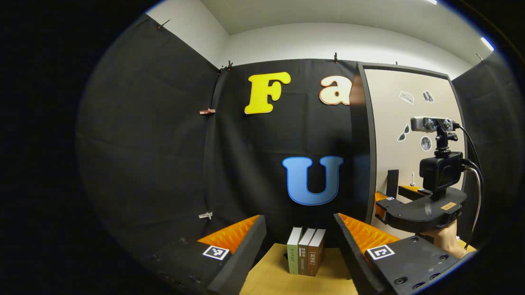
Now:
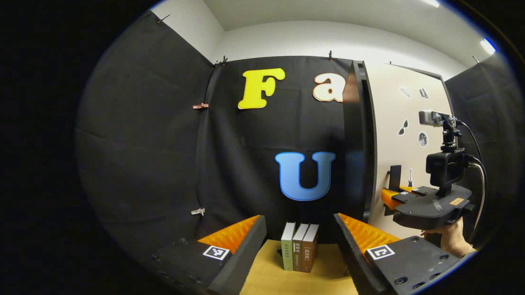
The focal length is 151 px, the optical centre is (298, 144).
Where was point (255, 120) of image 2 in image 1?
[262, 125]
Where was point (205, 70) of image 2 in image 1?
[211, 75]
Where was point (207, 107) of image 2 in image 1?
[214, 112]
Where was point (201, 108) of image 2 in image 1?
[208, 113]
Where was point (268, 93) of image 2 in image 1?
[274, 97]
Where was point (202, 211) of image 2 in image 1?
[209, 215]
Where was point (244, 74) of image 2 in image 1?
[250, 79]
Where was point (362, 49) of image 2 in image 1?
[367, 50]
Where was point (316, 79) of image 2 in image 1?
[323, 82]
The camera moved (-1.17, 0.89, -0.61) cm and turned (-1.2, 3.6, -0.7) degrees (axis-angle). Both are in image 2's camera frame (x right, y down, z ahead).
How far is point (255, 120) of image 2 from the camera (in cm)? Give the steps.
Match in image 1: (262, 125)
Lens distortion: small
Corrected for the turn = (262, 125) rotated by (1.2, -3.6, 0.7) degrees = (252, 121)
Parallax in x = 252 − 255 = -3 px, too small to triangulate
Depth ≈ 79.0 cm
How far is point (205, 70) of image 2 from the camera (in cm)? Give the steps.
Match in image 1: (211, 75)
Lens distortion: too large to triangulate
Depth ≈ 71.9 cm
